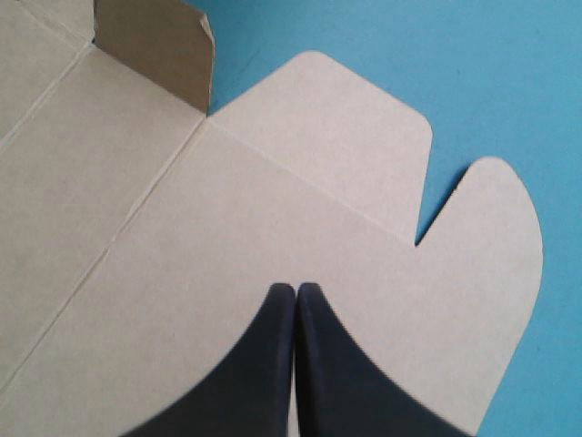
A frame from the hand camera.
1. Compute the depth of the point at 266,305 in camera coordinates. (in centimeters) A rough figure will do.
10 centimeters
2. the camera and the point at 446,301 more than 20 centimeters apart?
yes
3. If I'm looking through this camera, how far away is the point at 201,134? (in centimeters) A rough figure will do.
33 centimeters
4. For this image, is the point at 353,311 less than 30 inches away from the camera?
yes
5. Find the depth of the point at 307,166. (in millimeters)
339 millimeters
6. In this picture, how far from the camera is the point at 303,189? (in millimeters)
335 millimeters
